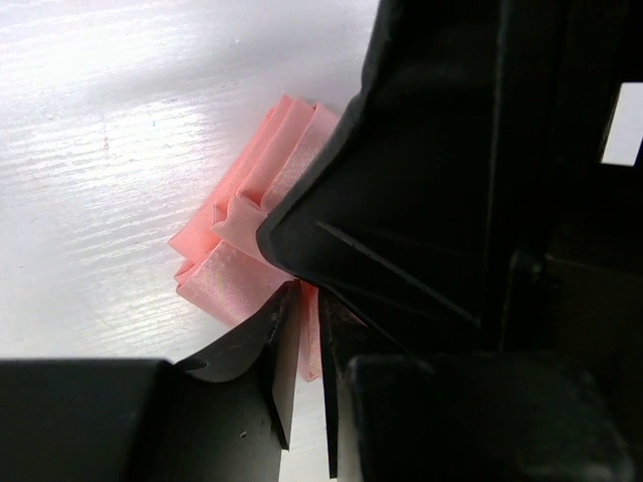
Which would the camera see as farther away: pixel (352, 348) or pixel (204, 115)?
pixel (204, 115)
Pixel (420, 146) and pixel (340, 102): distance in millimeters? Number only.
100
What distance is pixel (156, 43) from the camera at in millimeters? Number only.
137
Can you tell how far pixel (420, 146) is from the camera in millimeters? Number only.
62
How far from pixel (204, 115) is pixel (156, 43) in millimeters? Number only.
28
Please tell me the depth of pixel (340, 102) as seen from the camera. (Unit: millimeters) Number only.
153
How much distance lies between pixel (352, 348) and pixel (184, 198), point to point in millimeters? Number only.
100
